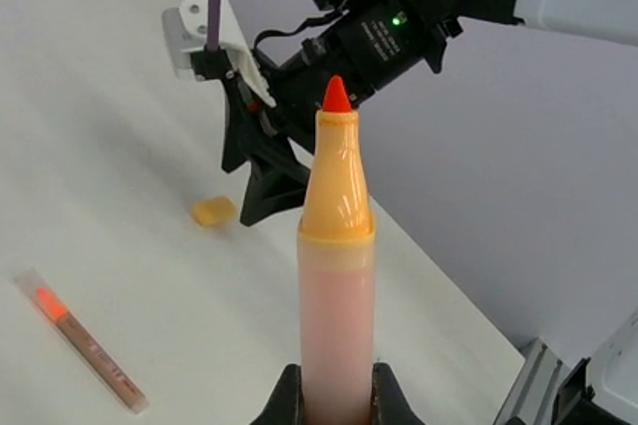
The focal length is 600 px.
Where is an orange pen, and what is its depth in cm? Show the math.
Location: (35, 288)
Opposite edges: (23, 275), (142, 408)
Apparent size = √((142 − 23)² + (408 − 275)²) = 178 px
Physical size ≈ 12.2 cm
Distance = focal length × physical size ÷ apparent size = 600 × 12.2 ÷ 178 = 41.1 cm
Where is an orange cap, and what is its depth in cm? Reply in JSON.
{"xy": [338, 216], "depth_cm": 10.4}
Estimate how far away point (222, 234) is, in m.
0.553
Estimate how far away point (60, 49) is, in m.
0.580
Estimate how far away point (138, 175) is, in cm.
53.4
